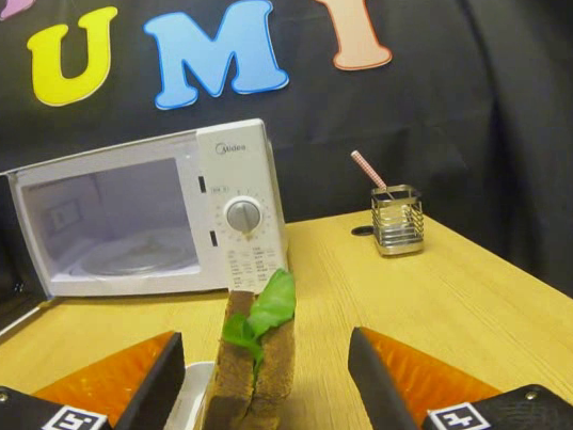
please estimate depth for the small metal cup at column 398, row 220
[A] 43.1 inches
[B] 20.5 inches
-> [B] 20.5 inches
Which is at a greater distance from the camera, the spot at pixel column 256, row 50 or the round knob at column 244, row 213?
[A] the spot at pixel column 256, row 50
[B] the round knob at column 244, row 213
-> [A] the spot at pixel column 256, row 50
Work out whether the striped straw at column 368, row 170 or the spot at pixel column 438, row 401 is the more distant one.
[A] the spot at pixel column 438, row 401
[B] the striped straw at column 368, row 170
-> [B] the striped straw at column 368, row 170
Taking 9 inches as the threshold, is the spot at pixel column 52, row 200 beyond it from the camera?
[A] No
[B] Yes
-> [B] Yes
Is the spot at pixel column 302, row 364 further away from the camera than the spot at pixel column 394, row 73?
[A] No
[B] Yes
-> [A] No
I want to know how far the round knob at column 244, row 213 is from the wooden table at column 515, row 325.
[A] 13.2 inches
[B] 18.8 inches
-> [A] 13.2 inches
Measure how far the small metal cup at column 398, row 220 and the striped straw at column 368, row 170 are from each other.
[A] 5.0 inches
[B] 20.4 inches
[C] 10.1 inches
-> [A] 5.0 inches
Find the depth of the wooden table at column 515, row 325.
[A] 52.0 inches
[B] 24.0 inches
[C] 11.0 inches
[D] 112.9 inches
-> [C] 11.0 inches
